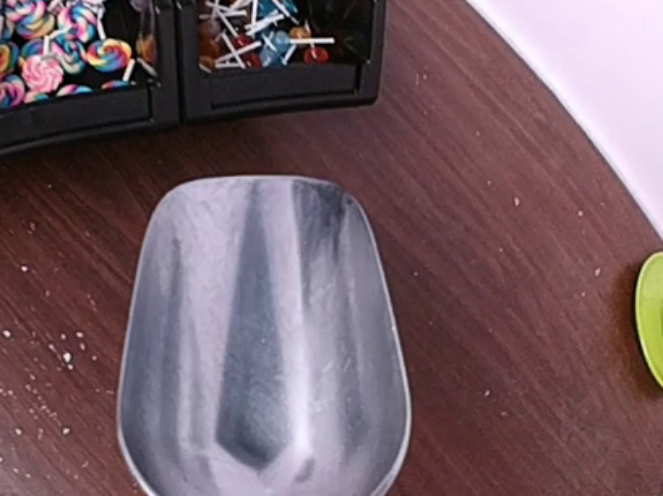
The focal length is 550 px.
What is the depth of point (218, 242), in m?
0.14
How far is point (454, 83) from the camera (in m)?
0.46
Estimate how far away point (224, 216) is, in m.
0.14
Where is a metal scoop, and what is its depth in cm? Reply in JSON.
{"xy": [263, 394], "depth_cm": 11.7}
